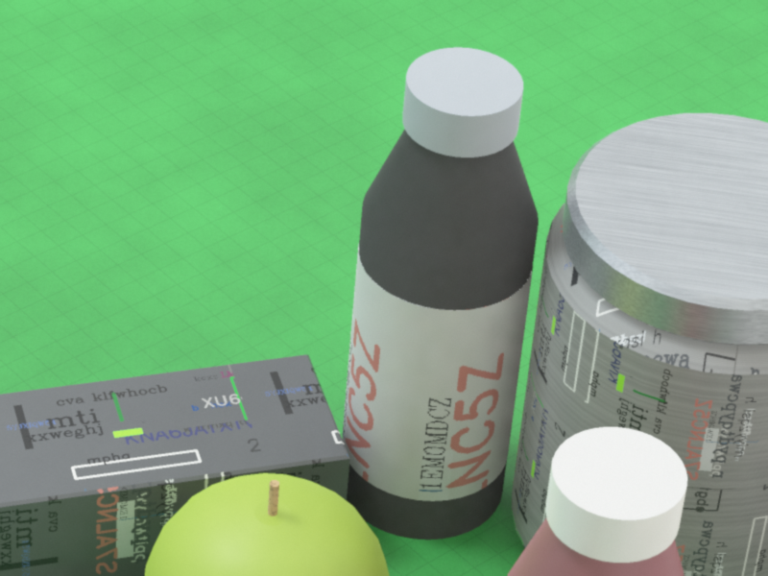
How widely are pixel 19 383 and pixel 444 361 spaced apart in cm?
14.6

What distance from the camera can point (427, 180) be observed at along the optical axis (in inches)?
29.86

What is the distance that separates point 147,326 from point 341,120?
124 mm

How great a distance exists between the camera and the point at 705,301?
732 mm

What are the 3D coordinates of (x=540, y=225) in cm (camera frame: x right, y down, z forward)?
(5.0, -2.0, 94.0)

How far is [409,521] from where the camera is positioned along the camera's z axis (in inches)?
32.35

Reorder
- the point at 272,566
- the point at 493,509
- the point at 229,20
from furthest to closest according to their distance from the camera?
the point at 229,20 > the point at 493,509 > the point at 272,566

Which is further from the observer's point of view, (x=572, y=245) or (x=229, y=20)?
(x=229, y=20)

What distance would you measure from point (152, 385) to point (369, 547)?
0.10 meters

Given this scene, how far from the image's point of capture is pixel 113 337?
88.3cm

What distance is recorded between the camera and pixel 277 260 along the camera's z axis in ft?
3.01

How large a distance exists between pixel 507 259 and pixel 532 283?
0.489ft

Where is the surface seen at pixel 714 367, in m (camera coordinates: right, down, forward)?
(0.083, 0.020, 0.740)

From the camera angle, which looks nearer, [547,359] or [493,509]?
[547,359]

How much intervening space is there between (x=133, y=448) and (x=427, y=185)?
4.34 inches

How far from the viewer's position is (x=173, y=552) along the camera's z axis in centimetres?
74.6

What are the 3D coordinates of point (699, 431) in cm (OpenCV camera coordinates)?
(8.0, 3.6, 75.3)

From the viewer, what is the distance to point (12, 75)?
3.222 ft

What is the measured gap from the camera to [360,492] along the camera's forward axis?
0.82m

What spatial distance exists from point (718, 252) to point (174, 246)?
0.23m

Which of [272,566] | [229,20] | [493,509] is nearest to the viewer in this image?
[272,566]

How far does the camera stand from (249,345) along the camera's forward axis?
2.902ft
